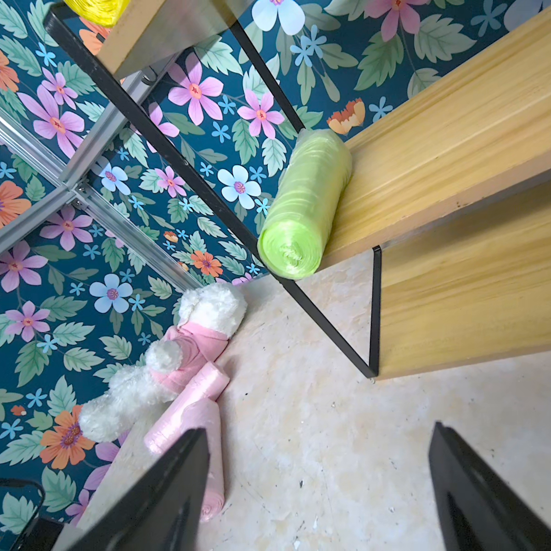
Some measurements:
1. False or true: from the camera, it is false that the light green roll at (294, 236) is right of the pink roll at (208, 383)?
false
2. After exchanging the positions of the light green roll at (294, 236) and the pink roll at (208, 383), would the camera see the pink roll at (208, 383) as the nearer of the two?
yes
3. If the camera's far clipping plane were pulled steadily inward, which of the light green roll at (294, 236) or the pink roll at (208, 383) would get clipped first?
the pink roll
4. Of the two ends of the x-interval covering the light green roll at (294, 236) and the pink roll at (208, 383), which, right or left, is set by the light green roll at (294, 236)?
right
